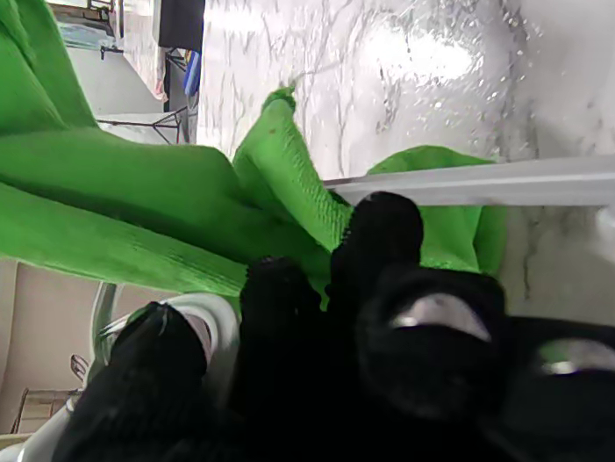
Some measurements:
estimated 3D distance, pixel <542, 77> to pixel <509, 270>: 8.6 cm
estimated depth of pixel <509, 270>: 22.8 cm
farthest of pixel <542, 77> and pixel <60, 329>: Pixel <60, 329>
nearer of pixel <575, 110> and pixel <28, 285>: Pixel <575, 110>
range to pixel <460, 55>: 25.8 cm
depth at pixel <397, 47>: 30.8 cm
